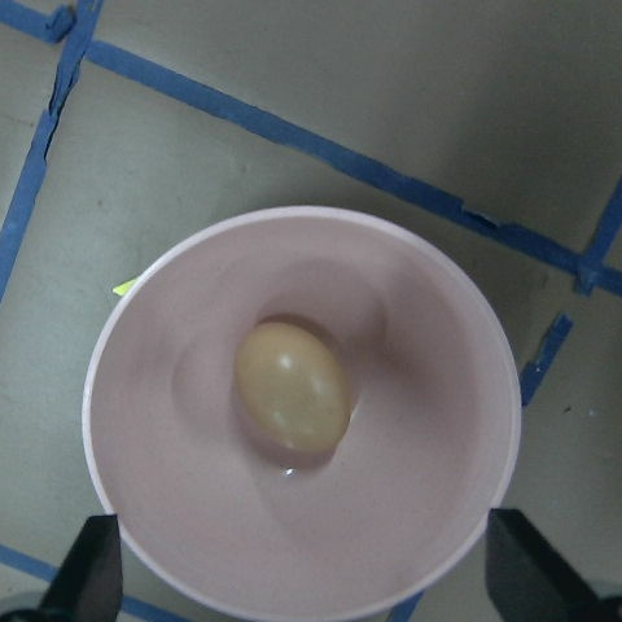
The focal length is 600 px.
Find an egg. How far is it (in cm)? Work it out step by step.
Position in the image: (293, 388)
Opposite edges: (244, 339), (341, 436)
Size in the image = √((341 - 244)² + (436 - 339)²) = 137 px
Physical size ≈ 5.4 cm
Depth = focal length · physical size / size in the image = 600 · 5.4 / 137 = 23.6 cm
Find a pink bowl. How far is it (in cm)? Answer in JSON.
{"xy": [340, 538], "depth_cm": 24.3}
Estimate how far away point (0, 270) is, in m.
0.257
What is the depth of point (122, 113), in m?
0.243
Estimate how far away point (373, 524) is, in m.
0.241
